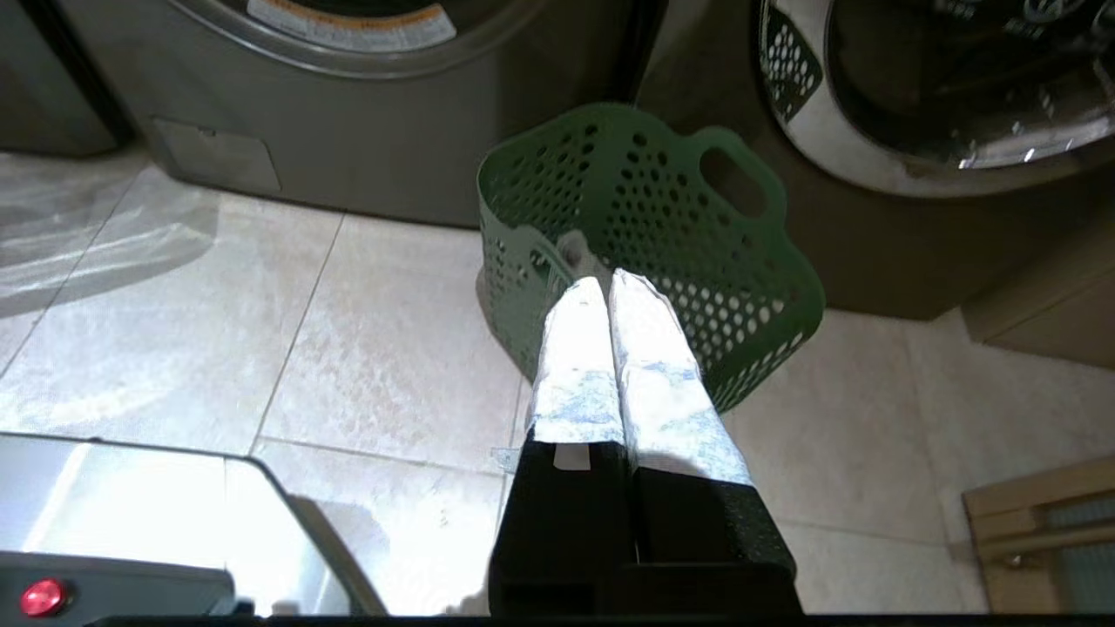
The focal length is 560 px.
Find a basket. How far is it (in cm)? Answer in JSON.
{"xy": [669, 184], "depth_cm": 73.8}
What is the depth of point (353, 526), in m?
0.703
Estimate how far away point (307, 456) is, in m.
0.736
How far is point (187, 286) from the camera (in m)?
0.831
